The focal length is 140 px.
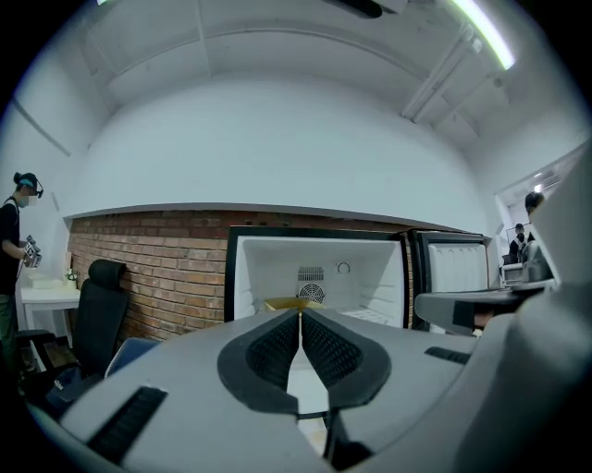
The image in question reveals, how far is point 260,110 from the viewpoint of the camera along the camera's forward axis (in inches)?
30.21

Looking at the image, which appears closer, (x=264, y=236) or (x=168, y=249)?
(x=264, y=236)

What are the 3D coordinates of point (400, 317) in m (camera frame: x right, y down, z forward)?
(0.258, 0.202, 0.275)

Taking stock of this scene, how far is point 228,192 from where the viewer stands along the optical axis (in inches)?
24.06

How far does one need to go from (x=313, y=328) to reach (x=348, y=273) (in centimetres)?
45.5

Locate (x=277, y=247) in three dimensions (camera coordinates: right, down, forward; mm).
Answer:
(-41, 22, 300)

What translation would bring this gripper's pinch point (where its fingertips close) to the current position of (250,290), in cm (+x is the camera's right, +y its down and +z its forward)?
(-12.6, 8.2, 22.1)

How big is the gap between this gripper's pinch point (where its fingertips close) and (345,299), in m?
0.441

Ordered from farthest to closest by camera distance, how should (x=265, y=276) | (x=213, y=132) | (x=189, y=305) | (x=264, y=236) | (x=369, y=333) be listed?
(x=213, y=132) → (x=189, y=305) → (x=265, y=276) → (x=264, y=236) → (x=369, y=333)

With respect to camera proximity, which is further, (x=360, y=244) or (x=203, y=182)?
(x=203, y=182)

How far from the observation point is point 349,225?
795mm

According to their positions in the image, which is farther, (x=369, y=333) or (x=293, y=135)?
(x=293, y=135)

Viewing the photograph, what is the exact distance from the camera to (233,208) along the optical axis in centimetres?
65.0

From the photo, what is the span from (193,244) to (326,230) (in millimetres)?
729

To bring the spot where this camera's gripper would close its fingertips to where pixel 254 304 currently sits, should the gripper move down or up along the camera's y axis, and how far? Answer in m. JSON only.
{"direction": "down", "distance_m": 0.146}

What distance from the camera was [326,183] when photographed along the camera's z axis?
0.693 m

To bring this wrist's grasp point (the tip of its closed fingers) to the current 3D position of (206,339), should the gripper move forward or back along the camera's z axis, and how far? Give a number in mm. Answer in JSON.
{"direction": "back", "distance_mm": 57}

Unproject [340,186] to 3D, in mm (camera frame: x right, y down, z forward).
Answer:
(234, -273, 702)

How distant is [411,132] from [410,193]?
0.915m

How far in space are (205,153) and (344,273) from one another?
93.4 cm

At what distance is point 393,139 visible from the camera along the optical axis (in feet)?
2.945

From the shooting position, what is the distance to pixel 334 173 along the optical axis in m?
0.714

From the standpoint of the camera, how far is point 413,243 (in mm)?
272

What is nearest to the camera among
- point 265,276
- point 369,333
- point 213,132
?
point 369,333

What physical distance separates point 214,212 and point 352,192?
2.541 feet

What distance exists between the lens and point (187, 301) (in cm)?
59.3

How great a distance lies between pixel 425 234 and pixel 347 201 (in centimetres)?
46.0
